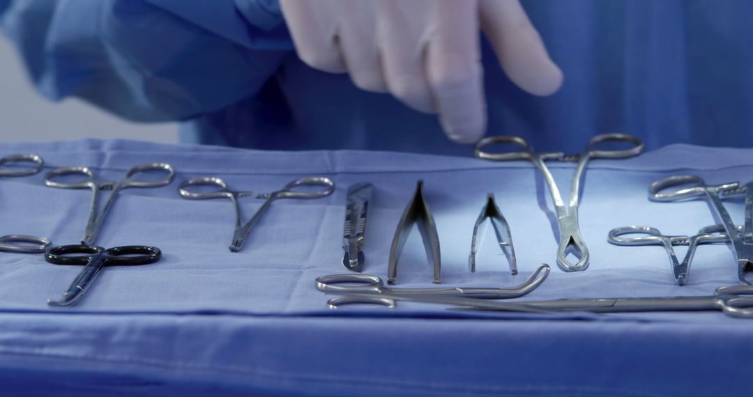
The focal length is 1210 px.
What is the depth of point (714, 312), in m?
0.534
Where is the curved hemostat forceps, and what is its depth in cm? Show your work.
Position in the image: (424, 295)
Edge pixels: (316, 286), (537, 286)
Apparent size = 537 - 316 = 221 px
Real size ≈ 10.1 cm
Depth = focal length × real size / apparent size = 1210 × 10.1 / 221 = 55.3 cm
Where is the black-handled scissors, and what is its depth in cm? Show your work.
Position in the image: (95, 265)
Edge pixels: (47, 301), (157, 248)
Apparent size = √((157 - 47)² + (301 - 248)²) = 122 px
Real size ≈ 6.0 cm
Depth = focal length × real size / apparent size = 1210 × 6.0 / 122 = 59.5 cm
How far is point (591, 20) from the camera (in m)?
0.776
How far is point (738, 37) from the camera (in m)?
0.779
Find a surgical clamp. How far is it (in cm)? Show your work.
Position in the image: (559, 206)
Edge pixels: (519, 137), (586, 267)
Apparent size = √((586 - 519)² + (267 - 137)²) = 146 px
Real size ≈ 8.0 cm
Depth = focal length × real size / apparent size = 1210 × 8.0 / 146 = 66.3 cm
